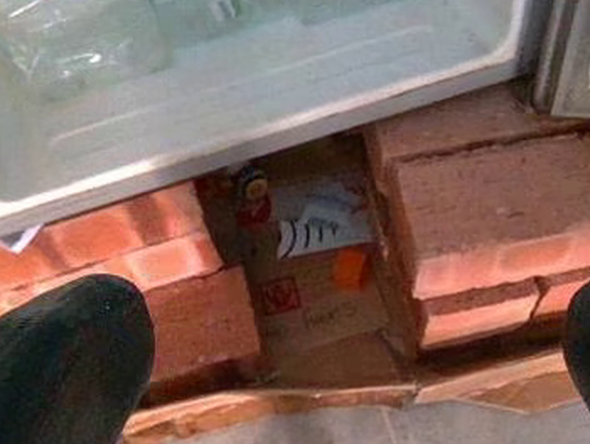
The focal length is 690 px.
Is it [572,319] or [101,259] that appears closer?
[572,319]

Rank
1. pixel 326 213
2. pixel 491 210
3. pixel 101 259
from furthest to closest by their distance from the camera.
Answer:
pixel 326 213 > pixel 101 259 > pixel 491 210

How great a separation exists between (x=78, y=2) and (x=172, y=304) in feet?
0.83

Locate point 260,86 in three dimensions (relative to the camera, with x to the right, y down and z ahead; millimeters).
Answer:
(-24, -95, 495)

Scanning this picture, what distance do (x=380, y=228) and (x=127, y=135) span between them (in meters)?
0.23

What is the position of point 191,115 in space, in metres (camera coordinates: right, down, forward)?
(-0.071, -0.073, 0.489)

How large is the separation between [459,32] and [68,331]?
1.545 ft

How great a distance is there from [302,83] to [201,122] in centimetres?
7.6

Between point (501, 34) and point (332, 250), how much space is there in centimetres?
27.2

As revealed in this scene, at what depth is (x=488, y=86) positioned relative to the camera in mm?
524

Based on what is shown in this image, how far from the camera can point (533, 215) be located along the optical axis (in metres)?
0.46

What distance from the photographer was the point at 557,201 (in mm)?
466

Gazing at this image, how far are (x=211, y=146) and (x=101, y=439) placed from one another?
40.1 cm

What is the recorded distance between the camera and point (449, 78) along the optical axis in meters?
0.49

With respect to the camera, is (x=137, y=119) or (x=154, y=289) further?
(x=154, y=289)

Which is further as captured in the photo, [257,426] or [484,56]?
[257,426]

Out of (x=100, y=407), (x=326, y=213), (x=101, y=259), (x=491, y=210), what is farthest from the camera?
(x=326, y=213)

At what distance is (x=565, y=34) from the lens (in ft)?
1.40

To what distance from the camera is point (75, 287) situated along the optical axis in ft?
0.29

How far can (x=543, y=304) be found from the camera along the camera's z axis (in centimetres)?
52.1

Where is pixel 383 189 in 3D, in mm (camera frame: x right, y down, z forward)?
(70, -25, 540)

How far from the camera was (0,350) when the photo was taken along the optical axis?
7.2 cm

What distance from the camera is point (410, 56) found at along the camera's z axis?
0.49 meters
